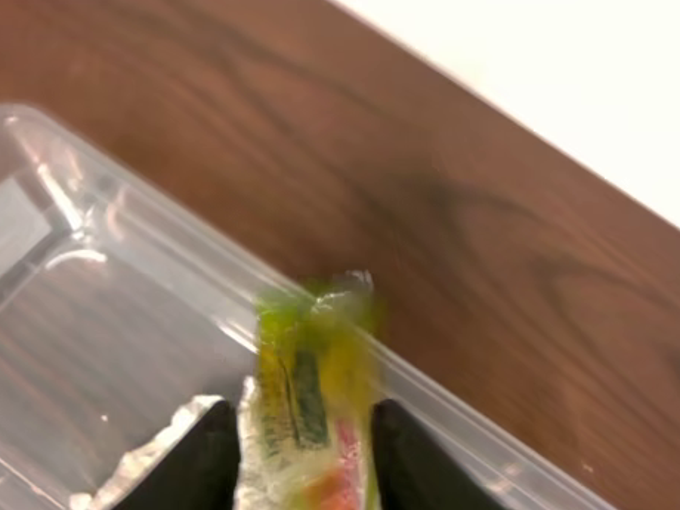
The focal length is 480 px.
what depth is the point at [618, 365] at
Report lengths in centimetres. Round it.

It's about 33 cm away.

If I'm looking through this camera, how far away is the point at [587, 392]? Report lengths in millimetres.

That's 314 mm.

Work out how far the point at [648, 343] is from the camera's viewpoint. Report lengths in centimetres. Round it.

34 cm, roughly.

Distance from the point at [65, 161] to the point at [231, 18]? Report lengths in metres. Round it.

Around 0.21 m.

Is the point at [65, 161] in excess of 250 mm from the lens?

no

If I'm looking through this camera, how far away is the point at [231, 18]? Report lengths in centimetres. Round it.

Somewhere near 35 cm.

